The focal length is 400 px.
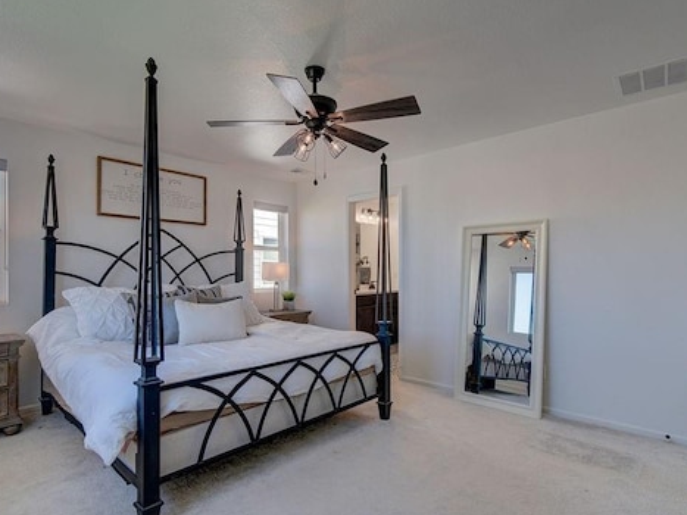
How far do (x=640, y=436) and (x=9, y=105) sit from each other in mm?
5534

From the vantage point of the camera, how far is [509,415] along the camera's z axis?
11.5 ft

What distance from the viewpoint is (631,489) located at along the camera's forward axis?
2312 millimetres

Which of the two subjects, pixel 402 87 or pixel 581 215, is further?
pixel 581 215

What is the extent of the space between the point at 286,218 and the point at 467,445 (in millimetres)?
3847

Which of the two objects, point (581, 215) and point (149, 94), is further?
point (581, 215)

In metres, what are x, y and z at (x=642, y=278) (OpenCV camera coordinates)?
(2.32, 0.17, 3.18)

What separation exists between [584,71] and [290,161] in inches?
117

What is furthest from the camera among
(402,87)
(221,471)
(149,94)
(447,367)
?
(447,367)

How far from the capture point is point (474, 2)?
1.99 m

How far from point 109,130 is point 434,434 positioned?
3871 mm

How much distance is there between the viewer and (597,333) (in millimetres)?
3353

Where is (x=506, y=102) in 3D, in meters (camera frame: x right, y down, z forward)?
(1.25, -1.19, 3.15)

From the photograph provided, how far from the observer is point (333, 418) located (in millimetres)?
3337

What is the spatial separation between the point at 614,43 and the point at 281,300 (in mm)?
4377

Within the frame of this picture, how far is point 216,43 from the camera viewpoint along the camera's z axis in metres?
2.29

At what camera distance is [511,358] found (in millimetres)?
3771

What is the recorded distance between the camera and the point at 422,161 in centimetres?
454

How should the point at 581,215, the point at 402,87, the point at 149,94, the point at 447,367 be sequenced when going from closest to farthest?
the point at 149,94 < the point at 402,87 < the point at 581,215 < the point at 447,367

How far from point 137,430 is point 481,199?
3.54 m

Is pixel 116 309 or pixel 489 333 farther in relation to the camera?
pixel 489 333

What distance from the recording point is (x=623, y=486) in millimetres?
2344

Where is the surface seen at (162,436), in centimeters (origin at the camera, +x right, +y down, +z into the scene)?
(-93, 92, 198)
